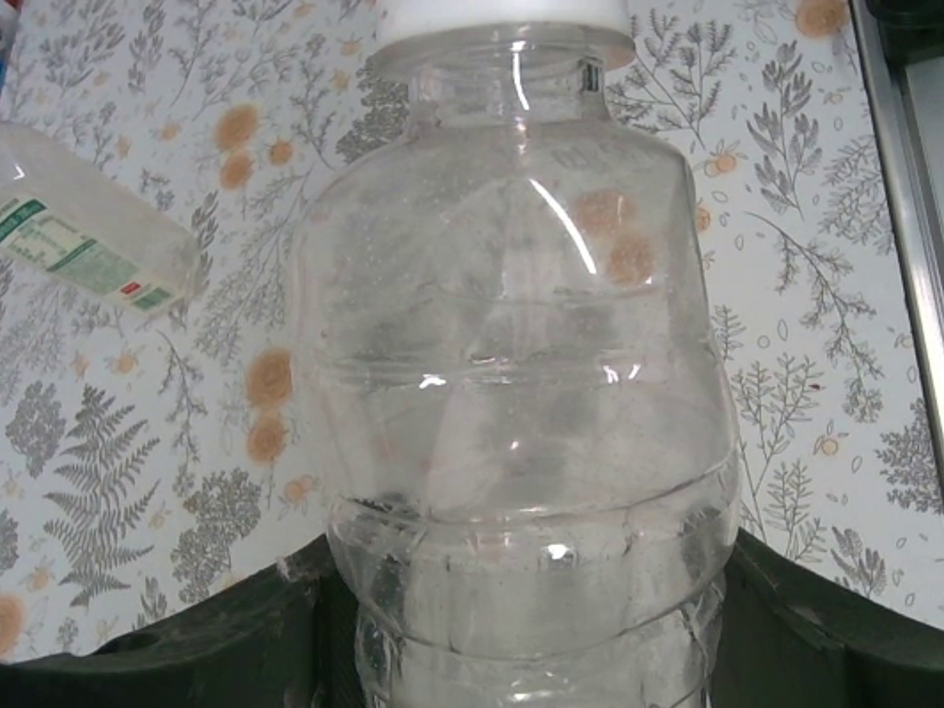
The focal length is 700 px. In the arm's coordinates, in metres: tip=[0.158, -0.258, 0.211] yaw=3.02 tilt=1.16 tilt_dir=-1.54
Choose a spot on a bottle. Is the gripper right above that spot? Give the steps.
Bottle: at (52, 212)
Spot straight below the gripper: (545, 514)
Offset right in the image ≈ -0.331 m
Offset up in the image ≈ 0.198 m
Image right, in the arm's axes = (cos(yaw), sin(yaw)) = (cos(3.02), sin(3.02)) = (-0.993, 0.121)
Image up, in the arm's axes = (-sin(yaw), cos(yaw)) = (-0.121, -0.993)
Move = offset right × image right + offset up × image up = -0.331 × (-0.993, 0.121) + 0.198 × (-0.121, -0.993) = (0.305, -0.237) m
Target = tip + move = (0.158, -0.258) + (0.305, -0.237) = (0.463, -0.495) m
Distance to move = √(0.305² + (-0.237)²) = 0.386 m
Lined up (within 0.02 m)? 0.386 ≥ 0.02, so no
